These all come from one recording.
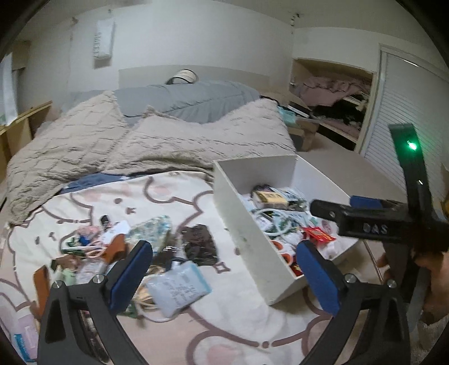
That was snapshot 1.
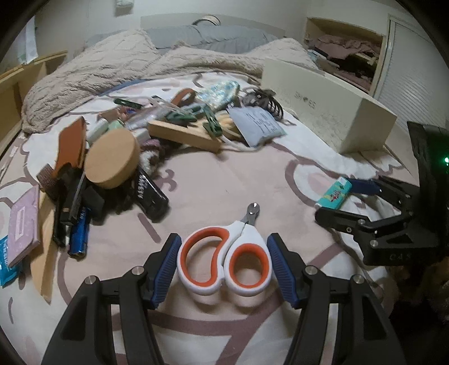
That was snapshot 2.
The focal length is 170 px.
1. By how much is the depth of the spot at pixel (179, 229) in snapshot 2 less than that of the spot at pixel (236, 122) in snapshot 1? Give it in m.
0.502m
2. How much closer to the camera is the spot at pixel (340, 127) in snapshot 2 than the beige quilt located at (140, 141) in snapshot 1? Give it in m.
0.317m
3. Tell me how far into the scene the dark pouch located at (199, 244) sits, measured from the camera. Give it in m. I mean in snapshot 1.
roughly 0.297m
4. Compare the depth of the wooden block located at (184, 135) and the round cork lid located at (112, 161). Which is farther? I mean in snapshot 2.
the wooden block
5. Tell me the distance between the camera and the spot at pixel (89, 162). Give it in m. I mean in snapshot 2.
roughly 0.141m
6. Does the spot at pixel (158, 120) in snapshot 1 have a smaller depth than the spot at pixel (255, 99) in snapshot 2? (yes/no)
no
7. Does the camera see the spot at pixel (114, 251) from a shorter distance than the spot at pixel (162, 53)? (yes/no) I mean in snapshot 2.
yes
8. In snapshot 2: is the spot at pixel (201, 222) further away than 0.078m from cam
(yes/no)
yes
